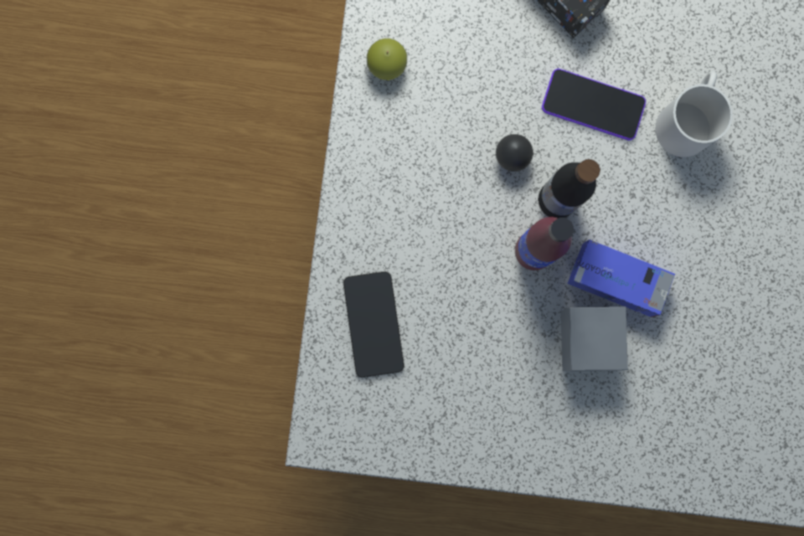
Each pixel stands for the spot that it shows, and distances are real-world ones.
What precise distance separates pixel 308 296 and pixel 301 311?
68.0 cm

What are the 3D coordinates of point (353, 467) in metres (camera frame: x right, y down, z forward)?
(-0.071, 0.293, 1.634)

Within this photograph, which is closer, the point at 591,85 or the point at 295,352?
the point at 591,85

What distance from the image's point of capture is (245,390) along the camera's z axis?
90.98 inches

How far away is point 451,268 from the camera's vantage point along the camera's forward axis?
65.82 inches

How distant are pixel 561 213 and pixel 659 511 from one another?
954 millimetres

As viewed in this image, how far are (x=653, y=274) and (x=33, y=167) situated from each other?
1.363 metres

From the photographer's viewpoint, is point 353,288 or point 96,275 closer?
point 353,288

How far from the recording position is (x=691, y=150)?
165.7cm

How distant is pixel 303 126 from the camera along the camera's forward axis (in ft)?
7.794

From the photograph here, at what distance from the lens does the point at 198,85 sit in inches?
93.55

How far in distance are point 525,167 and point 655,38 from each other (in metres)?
0.300

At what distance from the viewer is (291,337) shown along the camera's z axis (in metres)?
2.326

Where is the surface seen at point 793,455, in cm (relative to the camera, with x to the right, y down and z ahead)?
(58.4, 27.9, 166.3)

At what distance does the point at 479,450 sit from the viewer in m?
1.644

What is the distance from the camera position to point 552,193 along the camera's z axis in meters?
1.575
